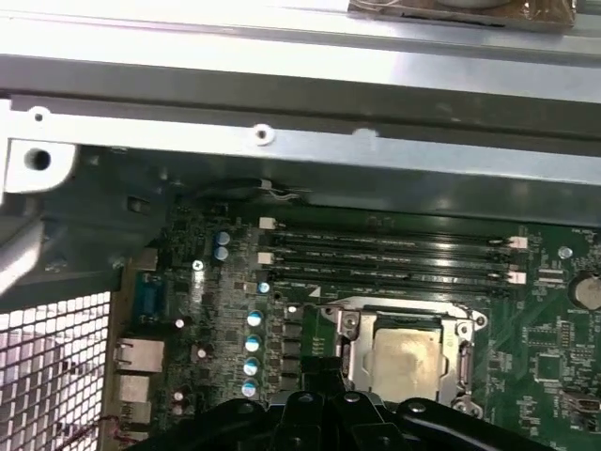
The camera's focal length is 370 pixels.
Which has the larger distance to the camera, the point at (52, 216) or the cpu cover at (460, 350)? the cpu cover at (460, 350)
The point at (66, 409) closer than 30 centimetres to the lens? yes
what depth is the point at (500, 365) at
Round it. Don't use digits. twenty-three centimetres
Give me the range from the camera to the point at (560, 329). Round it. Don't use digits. twenty-three centimetres
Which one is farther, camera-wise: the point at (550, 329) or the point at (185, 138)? the point at (550, 329)
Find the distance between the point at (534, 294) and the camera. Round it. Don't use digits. twenty-three centimetres
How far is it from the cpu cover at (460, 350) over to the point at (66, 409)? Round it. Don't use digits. twenty-one centimetres
